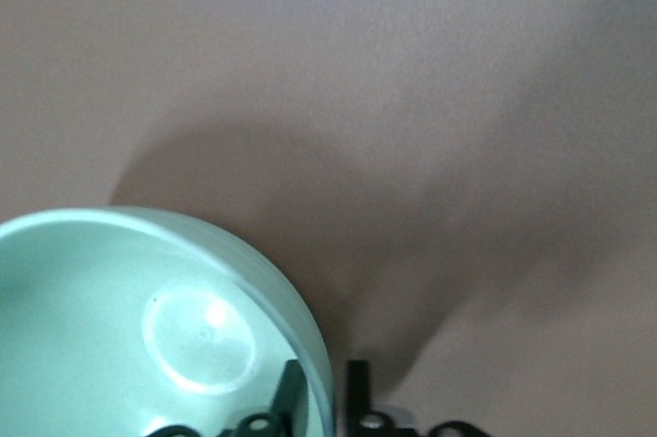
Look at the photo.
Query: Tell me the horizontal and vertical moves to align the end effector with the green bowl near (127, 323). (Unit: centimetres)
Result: left by 7.7, up by 1.6
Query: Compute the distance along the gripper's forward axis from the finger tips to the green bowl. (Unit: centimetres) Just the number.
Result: 1.6
